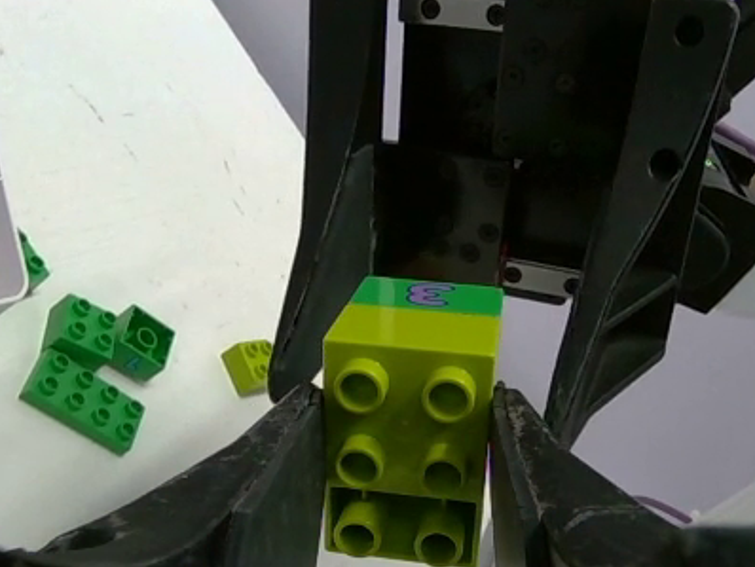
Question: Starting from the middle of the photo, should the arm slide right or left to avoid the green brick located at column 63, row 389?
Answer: right

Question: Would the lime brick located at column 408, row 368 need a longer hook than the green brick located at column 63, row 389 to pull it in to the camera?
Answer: no

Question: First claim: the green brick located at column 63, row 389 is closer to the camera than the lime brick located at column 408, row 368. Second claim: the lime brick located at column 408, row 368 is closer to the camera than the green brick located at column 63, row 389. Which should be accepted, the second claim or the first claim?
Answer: the second claim

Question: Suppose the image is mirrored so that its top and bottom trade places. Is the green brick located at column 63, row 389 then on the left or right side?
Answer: left

